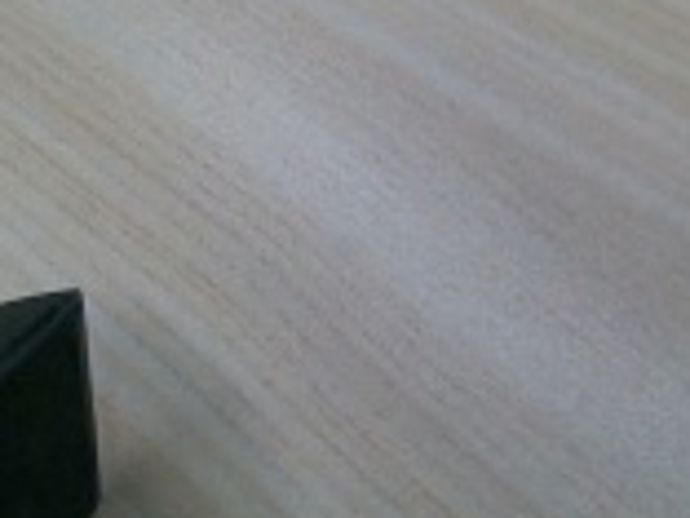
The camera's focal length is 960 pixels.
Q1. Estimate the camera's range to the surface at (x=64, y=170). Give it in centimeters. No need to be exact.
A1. Roughly 12 centimeters.

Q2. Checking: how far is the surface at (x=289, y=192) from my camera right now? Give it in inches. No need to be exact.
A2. Close to 5 inches.

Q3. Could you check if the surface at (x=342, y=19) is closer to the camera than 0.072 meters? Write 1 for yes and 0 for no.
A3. 0

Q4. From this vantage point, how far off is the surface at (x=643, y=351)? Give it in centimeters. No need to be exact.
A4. Somewhere near 10 centimeters.

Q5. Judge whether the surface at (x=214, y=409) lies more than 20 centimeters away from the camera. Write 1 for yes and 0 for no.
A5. 0

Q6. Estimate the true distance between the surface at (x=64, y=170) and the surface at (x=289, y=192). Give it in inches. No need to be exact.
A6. I'd say 1 inch.

